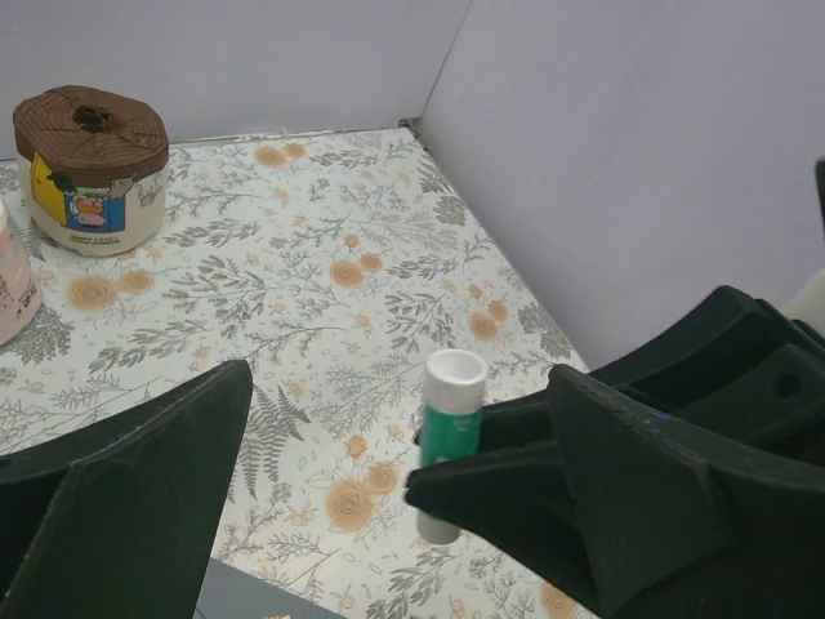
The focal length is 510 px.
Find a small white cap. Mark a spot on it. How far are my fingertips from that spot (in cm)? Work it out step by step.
Where the fingertips would meet: pixel (397, 375), depth ≈ 14.9 cm
Small white cap: pixel (433, 529), depth ≈ 17.9 cm
Ahead = object depth - fingertip depth = 17.9 - 14.9 = 3.0 cm
Right of the fingertips ≈ 1.2 cm
Down from the fingertips ≈ 5.8 cm
Straight-line distance = sqrt(ahead^2 + right^2 + down^2) = sqrt(3.0^2 + 1.2^2 + 5.8^2) = 6.6 cm
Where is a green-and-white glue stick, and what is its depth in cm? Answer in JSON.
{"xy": [456, 373], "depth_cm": 15.4}
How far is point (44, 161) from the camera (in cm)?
40.6
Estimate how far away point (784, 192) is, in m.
0.475
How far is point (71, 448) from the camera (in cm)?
8.2
